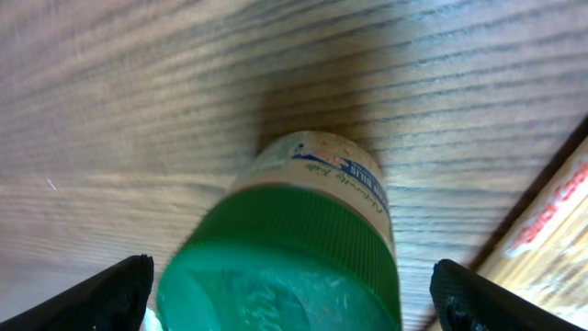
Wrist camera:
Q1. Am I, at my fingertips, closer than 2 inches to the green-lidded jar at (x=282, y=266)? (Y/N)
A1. Y

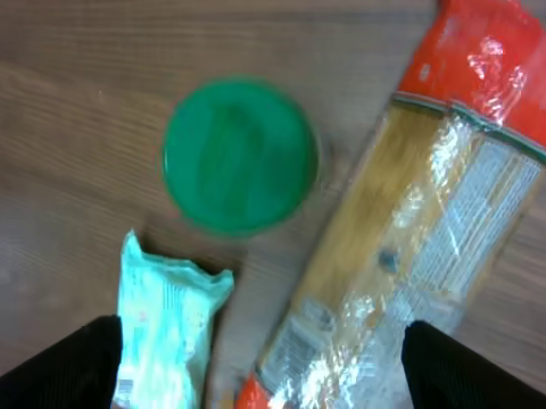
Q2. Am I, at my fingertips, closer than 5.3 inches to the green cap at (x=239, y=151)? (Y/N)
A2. Y

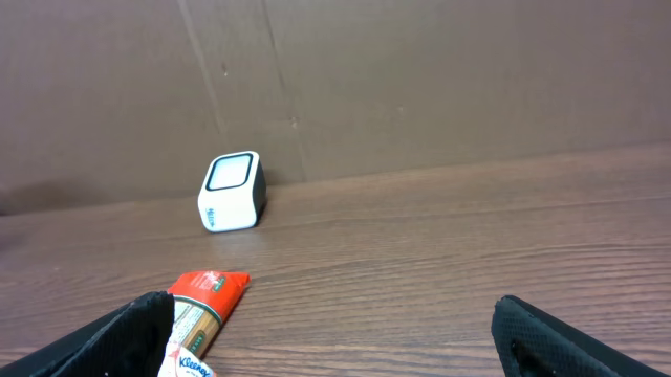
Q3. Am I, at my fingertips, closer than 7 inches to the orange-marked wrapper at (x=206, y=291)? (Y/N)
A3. N

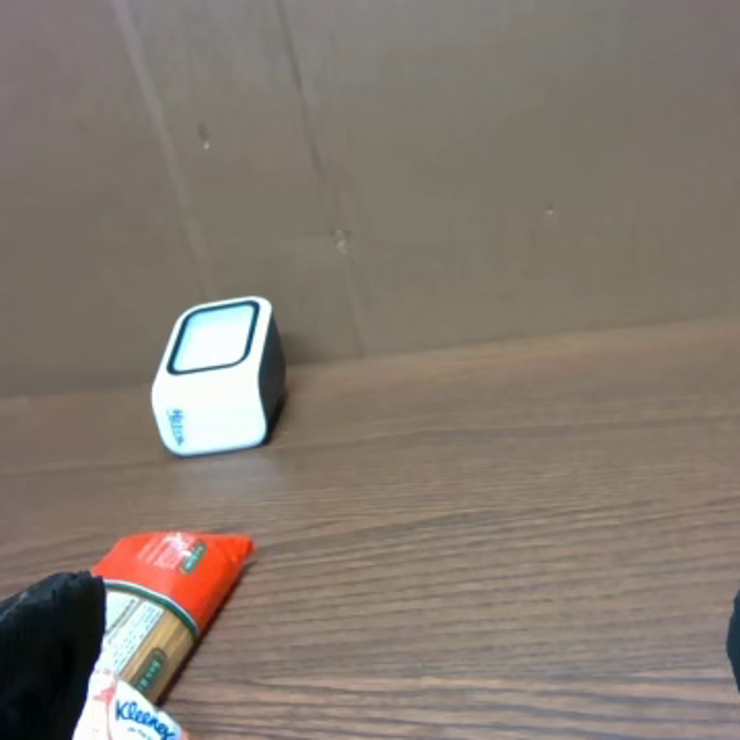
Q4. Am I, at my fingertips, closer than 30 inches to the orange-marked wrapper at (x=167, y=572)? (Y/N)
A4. Y

